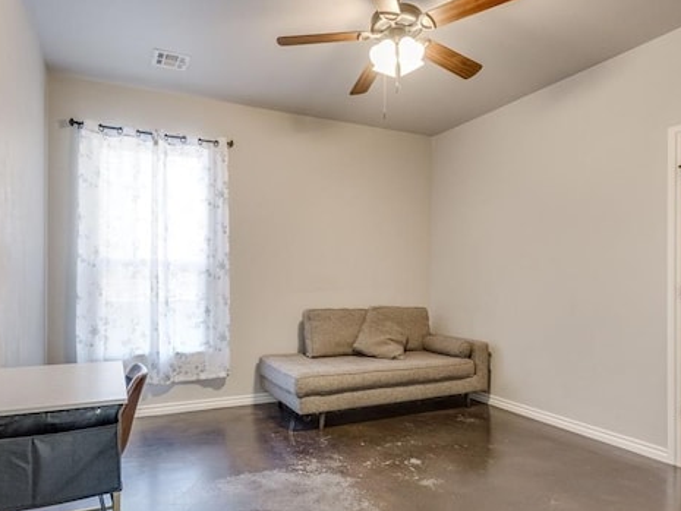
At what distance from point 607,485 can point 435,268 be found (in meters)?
2.85

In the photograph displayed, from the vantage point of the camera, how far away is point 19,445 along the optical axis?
4.71ft

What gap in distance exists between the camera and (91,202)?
12.0 ft

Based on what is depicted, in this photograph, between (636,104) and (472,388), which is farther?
(472,388)

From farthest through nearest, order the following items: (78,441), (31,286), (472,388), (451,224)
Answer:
(451,224) > (472,388) > (31,286) > (78,441)

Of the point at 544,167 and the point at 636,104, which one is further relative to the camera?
the point at 544,167

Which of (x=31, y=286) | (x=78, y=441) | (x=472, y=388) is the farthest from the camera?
(x=472, y=388)

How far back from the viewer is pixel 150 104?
4.02 metres

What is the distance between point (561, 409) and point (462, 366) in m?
0.85

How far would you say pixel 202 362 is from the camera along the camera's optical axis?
399 cm

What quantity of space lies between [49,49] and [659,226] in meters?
4.45

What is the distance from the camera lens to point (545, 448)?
3.29 metres

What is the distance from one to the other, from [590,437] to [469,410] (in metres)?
1.02

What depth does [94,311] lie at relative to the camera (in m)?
3.60

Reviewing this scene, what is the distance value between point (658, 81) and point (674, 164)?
60 centimetres

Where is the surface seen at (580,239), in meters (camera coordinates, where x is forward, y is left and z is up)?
(3.74, -1.88, 0.12)

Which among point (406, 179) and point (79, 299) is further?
point (406, 179)

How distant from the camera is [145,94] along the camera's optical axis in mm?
4009

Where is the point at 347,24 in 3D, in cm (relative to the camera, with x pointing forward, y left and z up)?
(305, -4, 148)

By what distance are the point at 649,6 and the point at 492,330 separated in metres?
2.73

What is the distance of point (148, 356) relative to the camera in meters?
3.78

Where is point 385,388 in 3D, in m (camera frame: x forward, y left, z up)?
(3.88, -0.38, -1.13)

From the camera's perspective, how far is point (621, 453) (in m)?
3.23
